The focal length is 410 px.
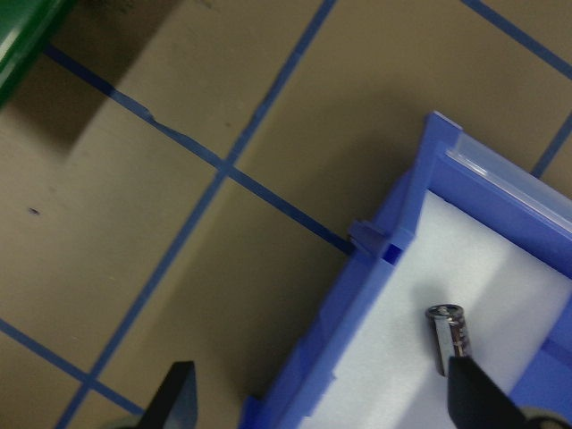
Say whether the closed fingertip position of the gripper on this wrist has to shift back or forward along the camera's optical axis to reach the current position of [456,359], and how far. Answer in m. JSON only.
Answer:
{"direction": "back", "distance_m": 0.019}

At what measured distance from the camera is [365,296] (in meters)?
0.25

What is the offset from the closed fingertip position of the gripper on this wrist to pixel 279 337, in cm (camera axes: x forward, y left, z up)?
(22.2, 2.2, -5.6)

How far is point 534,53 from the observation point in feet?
1.21

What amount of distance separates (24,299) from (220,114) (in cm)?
24.2

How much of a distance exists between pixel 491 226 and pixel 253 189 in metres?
0.21

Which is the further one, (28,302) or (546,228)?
(28,302)

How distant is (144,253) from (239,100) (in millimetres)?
159

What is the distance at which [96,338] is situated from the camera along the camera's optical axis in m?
0.38

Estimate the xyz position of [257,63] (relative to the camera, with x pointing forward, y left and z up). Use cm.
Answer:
(35.9, 2.9, 12.9)

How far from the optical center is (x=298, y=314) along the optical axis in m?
0.38

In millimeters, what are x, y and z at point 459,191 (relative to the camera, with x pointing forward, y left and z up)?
(330, -135, 16)

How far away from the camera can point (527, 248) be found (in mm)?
363

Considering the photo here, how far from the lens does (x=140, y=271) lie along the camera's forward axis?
370 millimetres

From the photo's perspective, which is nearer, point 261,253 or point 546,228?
point 546,228

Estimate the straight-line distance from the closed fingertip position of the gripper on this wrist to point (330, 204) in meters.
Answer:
0.23

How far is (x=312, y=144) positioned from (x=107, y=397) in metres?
0.30

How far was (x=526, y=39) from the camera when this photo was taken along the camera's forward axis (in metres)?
0.37

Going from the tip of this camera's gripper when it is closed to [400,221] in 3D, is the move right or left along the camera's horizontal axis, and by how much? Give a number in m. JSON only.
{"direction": "right", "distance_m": 0.053}

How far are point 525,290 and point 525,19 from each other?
244 millimetres

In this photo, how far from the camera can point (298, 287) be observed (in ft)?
1.24

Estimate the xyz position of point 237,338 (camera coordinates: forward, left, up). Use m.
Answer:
(0.380, 0.050, -0.116)

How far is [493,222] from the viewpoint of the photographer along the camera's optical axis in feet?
1.15

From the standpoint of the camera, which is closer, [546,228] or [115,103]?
[546,228]

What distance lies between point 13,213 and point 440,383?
41.0 cm
